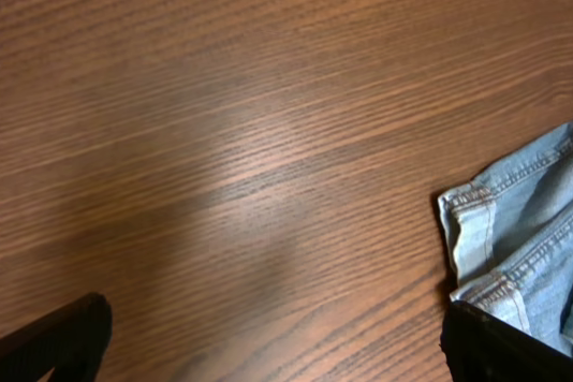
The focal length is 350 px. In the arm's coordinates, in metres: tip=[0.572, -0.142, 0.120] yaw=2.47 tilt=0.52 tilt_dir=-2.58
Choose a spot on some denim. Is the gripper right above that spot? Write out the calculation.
Denim: at (531, 217)
Spot straight below the gripper: (239, 249)
Offset right in the picture: about 0.207 m
Offset up in the picture: about 0.021 m
Picture right, in the arm's axes = (cos(yaw), sin(yaw)) = (cos(2.47), sin(2.47)) = (-0.783, 0.622)
Picture up, in the arm's axes = (-sin(yaw), cos(yaw)) = (-0.622, -0.783)
Move = offset right * picture right + offset up * picture up = 0.207 * (-0.783, 0.622) + 0.021 * (-0.622, -0.783) = (-0.175, 0.112) m
Target = tip + move = (0.572, -0.142) + (-0.175, 0.112) = (0.397, -0.030) m
Length of the move = sqrt((-0.175)^2 + 0.112^2) = 0.208 m
Lined up (within 0.02 m)? 0.208 >= 0.02, so no
